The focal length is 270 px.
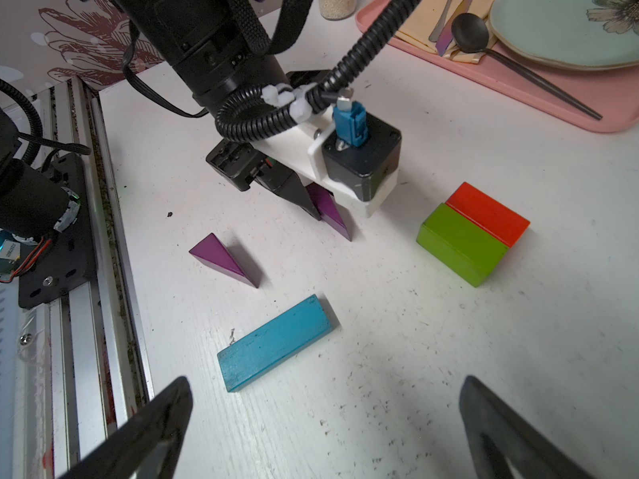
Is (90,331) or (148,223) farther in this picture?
(148,223)

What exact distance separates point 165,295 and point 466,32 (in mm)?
461

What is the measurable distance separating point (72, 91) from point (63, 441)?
1.723ft

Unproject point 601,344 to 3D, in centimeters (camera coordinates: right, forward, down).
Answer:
(20.5, 19.1, 7.1)

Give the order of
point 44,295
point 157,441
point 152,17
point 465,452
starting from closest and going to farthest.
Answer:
point 157,441 → point 152,17 → point 465,452 → point 44,295

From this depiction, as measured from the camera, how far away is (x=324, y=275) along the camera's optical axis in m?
0.248

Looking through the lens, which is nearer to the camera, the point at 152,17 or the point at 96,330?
the point at 152,17

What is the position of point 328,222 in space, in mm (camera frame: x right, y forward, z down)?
(9, 256, -16)

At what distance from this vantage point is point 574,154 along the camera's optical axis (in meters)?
0.263

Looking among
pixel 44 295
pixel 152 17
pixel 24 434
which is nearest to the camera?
pixel 152 17

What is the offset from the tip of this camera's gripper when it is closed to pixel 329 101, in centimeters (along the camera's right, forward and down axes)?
(0.2, 2.0, -10.5)

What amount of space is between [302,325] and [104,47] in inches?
23.25

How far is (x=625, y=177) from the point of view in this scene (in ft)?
0.801

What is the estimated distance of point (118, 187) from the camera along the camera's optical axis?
0.341 m

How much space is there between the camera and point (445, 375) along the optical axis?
0.198m

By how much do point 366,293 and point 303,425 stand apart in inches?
4.12

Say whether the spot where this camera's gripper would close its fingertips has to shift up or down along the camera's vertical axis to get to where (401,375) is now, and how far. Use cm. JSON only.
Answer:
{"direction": "down", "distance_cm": 4.6}

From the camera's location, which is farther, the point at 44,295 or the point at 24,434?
the point at 44,295

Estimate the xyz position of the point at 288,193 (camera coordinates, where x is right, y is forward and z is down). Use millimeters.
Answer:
(-24, 210, -33)

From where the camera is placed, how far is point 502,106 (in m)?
0.305

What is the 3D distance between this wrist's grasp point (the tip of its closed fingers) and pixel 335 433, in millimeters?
126

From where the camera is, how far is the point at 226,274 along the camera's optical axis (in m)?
0.263

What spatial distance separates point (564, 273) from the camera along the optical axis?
0.708 feet

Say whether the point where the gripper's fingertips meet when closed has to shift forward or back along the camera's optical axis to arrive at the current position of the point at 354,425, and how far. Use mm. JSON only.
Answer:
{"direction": "forward", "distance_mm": 98}

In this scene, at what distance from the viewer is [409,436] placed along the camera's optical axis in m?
0.185

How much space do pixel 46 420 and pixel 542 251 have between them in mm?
435

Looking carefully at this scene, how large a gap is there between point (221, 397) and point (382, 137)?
21.4 cm
